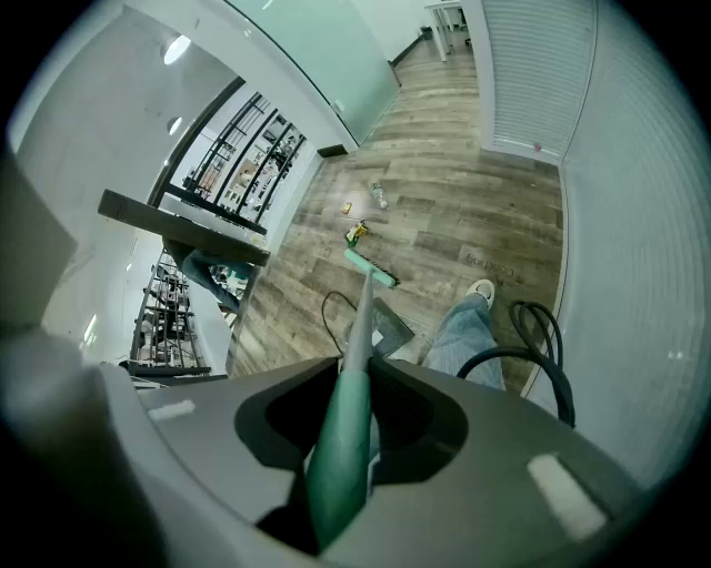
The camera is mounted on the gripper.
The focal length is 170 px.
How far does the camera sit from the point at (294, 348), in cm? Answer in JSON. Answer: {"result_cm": 107.2}
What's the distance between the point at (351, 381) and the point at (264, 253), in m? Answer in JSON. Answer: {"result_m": 1.594}
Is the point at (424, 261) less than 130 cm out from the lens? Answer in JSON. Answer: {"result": true}
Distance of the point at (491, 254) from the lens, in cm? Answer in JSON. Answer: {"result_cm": 63.4}
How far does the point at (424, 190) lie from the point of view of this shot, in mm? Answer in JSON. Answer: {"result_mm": 856}
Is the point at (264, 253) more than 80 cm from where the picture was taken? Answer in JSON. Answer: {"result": true}
